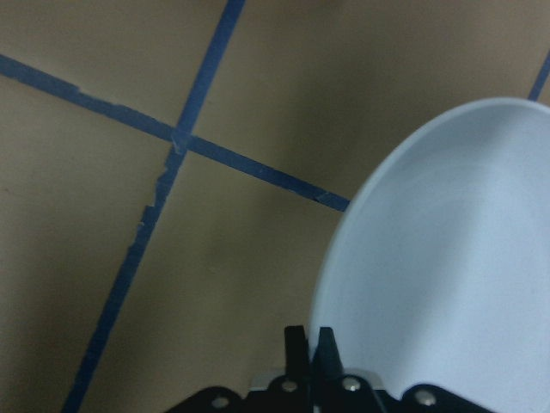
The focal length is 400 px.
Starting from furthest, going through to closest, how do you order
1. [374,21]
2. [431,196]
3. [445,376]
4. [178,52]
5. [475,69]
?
[475,69], [374,21], [178,52], [445,376], [431,196]

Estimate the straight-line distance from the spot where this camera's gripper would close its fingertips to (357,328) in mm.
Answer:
40

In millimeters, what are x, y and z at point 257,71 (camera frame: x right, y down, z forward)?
(-13, -86, 253)

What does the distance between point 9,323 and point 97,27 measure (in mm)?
180

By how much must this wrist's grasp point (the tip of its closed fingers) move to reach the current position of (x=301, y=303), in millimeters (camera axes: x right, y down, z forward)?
(5, 12, 133)

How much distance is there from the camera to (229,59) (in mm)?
247

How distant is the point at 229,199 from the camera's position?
263 mm

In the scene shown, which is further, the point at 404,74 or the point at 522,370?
the point at 404,74

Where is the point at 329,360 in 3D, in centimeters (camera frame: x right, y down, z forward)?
(1.7, 5.0, 13.0)

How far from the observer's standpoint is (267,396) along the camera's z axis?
0.363ft

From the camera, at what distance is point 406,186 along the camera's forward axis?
0.182 m

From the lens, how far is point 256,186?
266mm

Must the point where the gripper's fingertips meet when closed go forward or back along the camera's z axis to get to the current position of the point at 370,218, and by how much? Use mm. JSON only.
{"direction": "forward", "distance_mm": 20}

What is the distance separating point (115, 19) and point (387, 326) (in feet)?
0.727

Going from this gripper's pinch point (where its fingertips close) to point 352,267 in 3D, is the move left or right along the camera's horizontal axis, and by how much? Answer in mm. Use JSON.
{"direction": "right", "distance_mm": 22}

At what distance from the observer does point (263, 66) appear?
0.831 ft

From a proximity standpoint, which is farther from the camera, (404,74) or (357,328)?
(404,74)

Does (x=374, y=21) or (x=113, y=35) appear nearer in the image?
(x=113, y=35)

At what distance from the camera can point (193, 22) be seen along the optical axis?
9.33 inches

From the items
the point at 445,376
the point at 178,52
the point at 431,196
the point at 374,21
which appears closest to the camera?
the point at 431,196

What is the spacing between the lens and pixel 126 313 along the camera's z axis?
0.840 feet

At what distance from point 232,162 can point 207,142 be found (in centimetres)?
2.0

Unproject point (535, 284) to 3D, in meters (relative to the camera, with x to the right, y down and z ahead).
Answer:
(0.142, 0.042, 0.218)

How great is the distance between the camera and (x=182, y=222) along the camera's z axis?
25.6 centimetres

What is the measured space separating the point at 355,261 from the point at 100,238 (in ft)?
0.510

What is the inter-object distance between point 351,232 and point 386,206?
2.1cm

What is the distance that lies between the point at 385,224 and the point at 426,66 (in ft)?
0.528
